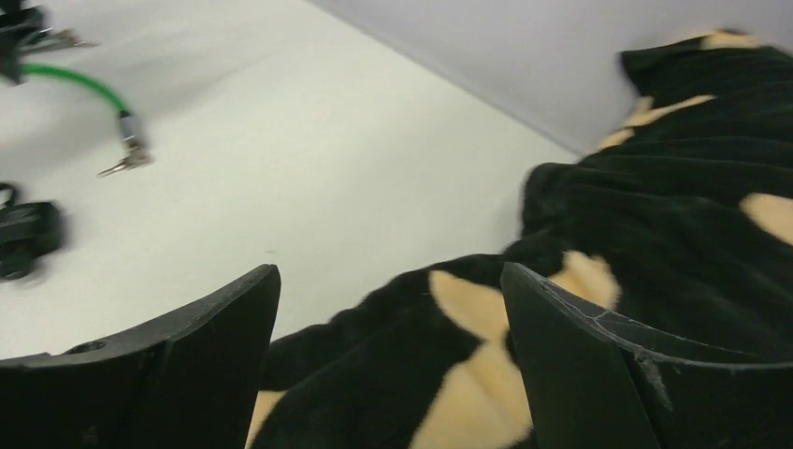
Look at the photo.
the black padlock at 31,226 less than 20 centimeters from the end effector fingertips
(1) No
(2) Yes
1
